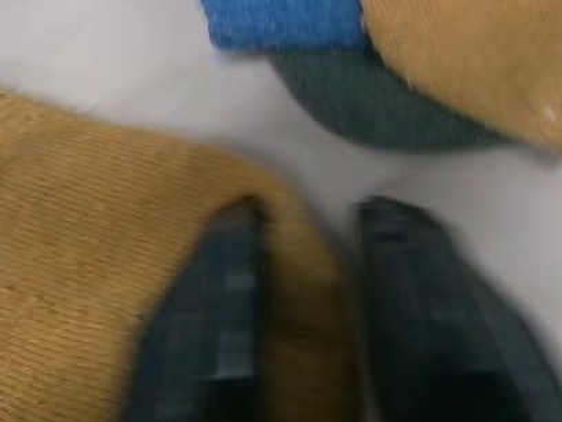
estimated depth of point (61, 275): 9.2 cm
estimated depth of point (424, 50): 9.8 cm
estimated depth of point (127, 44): 12.1 cm
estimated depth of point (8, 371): 8.5 cm
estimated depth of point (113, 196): 9.7 cm
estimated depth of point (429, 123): 10.2 cm
